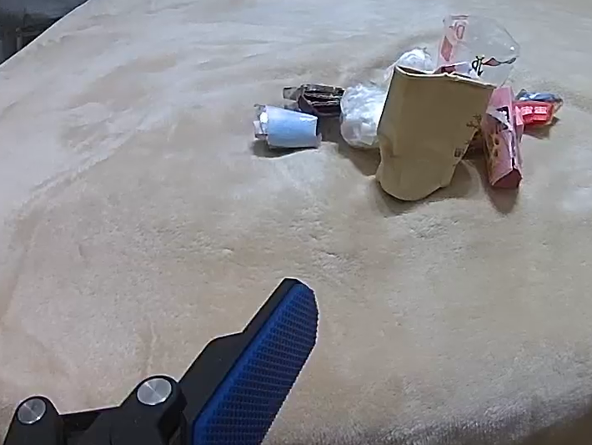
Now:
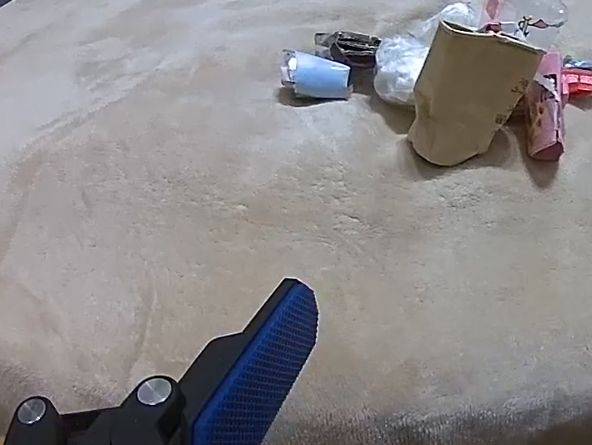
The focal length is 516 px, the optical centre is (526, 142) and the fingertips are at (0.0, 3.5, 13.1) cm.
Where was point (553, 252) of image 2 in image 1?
[520, 271]
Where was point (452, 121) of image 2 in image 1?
[415, 158]
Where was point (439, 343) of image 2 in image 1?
[420, 361]
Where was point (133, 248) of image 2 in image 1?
[130, 293]
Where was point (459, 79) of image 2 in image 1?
[417, 120]
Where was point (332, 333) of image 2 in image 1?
[319, 358]
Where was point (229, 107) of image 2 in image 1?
[210, 160]
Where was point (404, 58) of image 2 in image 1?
[367, 105]
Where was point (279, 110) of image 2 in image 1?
[255, 161]
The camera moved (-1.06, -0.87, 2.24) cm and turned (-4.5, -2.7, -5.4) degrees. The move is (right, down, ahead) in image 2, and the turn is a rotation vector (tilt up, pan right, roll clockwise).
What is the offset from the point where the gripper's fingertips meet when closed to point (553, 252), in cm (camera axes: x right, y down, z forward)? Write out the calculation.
Same point in image 1: (520, 271)
Lens distortion: small
Corrected for the turn = (520, 271) rotated by (4.5, 2.7, 5.4) degrees = (534, 229)
Parallax in y = 229 - 252 = -23 px
Pixels from centre = 229 - 142 = 87 px
Depth = (focal length * move down - pixels from centre * move ahead) / parallax = (516 * (-0.87) - 87 * 2.24) / (-23) = (-448.92 - 194.88) / (-23) = -643.8 / (-23) = 28.0 cm
Right of the camera = (x - centre x) * depth / focal length = (553 - 526) * 28.0 / 516 = 1.5 cm
Down from the camera = (y - centre y) * depth / focal length = (252 - 142) * 28.0 / 516 = 6.0 cm
From the fingertips = (right, down, depth) - fingertips = (1.5, 6.0, 28.0) - (0.0, 3.5, 13.1) = (1.5, 2.5, 14.9) cm
If I closed now, would that point be between the fingertips? no
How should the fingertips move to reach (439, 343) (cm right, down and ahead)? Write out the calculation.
Same point in image 1: (420, 361)
Lens distortion: too large to triangulate
Depth by eye ~ 23.1 cm
Right of the camera ~ -4.1 cm
Down from the camera ~ 9.6 cm
From the fingertips = (right, down, depth) - fingertips = (-4.1, 9.6, 23.1) - (0.0, 3.5, 13.1) = (-4.1, 6.1, 10.0) cm
If I closed now, would that point be between the fingertips? no
